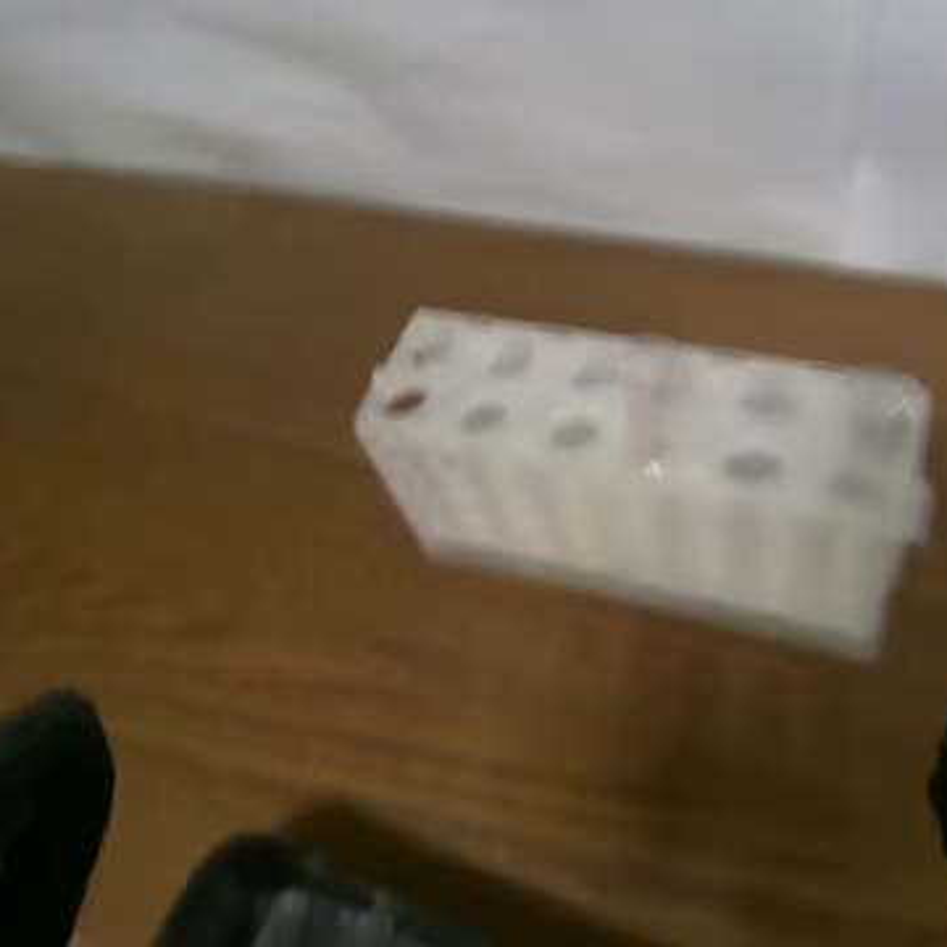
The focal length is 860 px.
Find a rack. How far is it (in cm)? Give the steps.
Location: (643, 474)
Opposite edges: (367, 393), (927, 528)
Span in pixels = sqrt((927 - 367)^2 + (528 - 393)^2) = 576 px
Physical span ≈ 18.8 cm
Distance = focal length * physical span / span in pixels = 860 * 18.8 / 576 = 28.1 cm
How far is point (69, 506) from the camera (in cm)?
42.9
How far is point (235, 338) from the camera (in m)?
0.475
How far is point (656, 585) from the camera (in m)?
0.322
